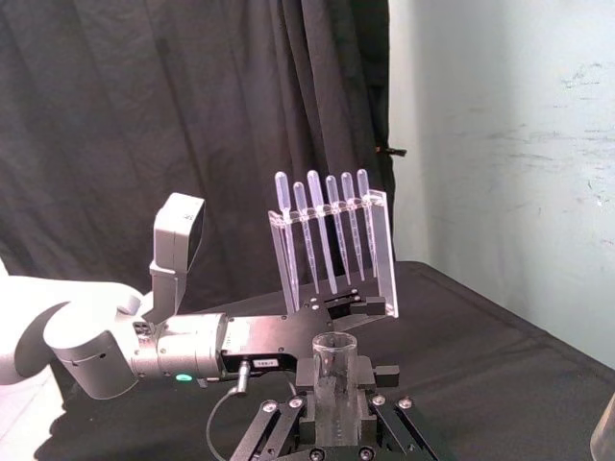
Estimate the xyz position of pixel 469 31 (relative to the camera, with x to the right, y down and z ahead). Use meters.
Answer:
(0.373, -0.485, 0.884)

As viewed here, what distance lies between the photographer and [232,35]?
1053mm

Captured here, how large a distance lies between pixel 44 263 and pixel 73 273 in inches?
3.53

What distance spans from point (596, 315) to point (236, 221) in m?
0.937

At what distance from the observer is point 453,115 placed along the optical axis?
101.5 centimetres

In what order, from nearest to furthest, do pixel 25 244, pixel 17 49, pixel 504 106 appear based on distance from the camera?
pixel 504 106 → pixel 17 49 → pixel 25 244

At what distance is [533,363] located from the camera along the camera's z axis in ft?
1.404

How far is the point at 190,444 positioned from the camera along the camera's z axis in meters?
0.400

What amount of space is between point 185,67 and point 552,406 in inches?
44.24

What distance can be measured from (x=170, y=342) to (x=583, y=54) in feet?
2.548

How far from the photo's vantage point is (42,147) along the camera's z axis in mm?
1093

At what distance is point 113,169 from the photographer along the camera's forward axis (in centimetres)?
112.5

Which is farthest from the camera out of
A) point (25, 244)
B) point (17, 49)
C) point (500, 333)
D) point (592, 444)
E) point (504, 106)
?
point (25, 244)

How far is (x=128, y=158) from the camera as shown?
1.121 meters

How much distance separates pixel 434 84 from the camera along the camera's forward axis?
1065 mm

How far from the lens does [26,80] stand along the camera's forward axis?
104.6cm

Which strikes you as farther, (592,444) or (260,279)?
(260,279)

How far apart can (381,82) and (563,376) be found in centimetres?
89.7

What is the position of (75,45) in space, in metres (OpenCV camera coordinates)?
(-0.651, -0.528, 1.034)

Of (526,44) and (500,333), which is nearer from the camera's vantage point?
(500,333)

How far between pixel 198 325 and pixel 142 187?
93.5 cm

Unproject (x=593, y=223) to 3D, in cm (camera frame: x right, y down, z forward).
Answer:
(52.0, -2.5, 69.0)

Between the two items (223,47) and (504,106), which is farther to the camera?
(223,47)
